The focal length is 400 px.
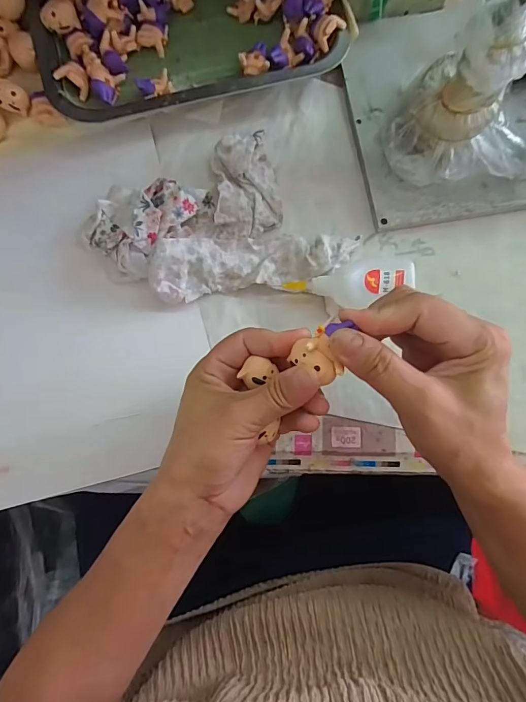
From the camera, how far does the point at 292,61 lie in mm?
353

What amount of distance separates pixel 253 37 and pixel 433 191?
216 millimetres

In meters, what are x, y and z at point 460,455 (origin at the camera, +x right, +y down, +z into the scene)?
(0.102, 0.054, 0.210)

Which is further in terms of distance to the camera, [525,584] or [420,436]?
[525,584]

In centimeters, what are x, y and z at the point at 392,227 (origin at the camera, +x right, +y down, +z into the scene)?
(11.1, -10.6, 34.7)

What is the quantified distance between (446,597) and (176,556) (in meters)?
0.279

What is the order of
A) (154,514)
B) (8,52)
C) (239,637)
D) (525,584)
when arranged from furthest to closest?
(8,52), (239,637), (525,584), (154,514)

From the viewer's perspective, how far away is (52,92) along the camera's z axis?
33.1 centimetres

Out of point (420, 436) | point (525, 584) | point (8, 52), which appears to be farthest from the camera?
point (8, 52)

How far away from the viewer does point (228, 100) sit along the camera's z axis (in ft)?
1.203

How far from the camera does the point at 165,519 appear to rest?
23.7 cm

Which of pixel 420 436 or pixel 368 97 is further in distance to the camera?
pixel 368 97

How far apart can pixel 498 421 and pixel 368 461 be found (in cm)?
13.2

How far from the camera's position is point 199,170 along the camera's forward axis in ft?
1.162

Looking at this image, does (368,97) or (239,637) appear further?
(368,97)

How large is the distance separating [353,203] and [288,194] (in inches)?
2.31

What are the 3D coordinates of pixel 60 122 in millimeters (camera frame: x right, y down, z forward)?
(-176, -199, 351)

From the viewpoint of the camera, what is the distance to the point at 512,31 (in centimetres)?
24.4

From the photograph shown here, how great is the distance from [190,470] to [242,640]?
0.171 m

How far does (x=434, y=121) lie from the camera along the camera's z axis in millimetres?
319

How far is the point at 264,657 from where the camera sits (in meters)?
0.301

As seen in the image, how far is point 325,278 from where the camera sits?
0.324 meters

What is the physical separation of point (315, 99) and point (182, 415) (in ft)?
1.024
